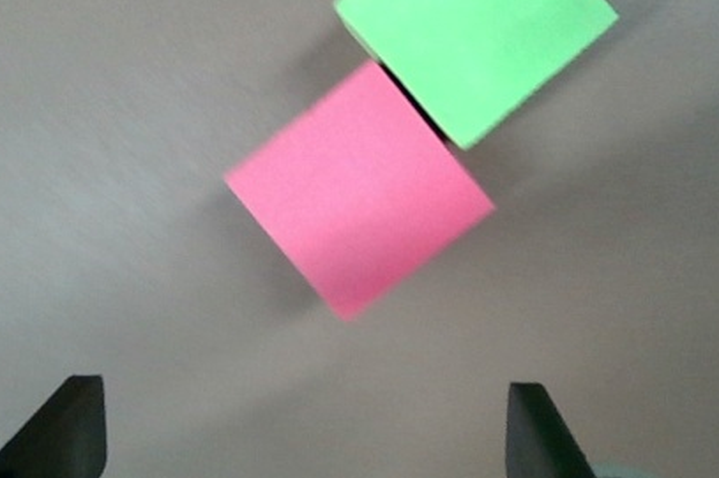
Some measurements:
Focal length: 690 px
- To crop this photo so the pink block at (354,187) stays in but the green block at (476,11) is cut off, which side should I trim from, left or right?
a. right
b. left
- a
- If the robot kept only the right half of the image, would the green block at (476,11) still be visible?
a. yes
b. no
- a
